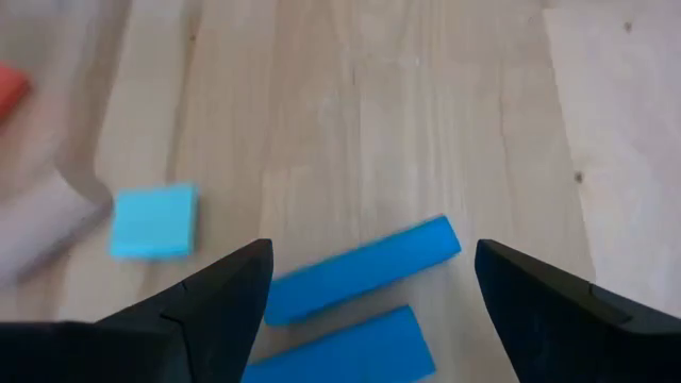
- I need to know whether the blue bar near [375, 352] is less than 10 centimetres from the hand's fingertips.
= Yes
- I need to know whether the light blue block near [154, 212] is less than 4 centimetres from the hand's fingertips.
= No
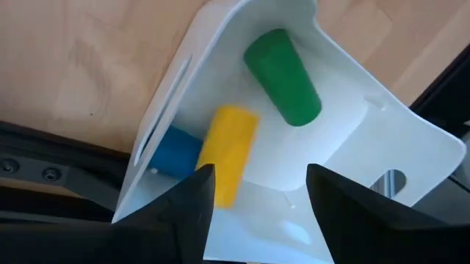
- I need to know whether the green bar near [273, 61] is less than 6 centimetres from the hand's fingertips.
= No
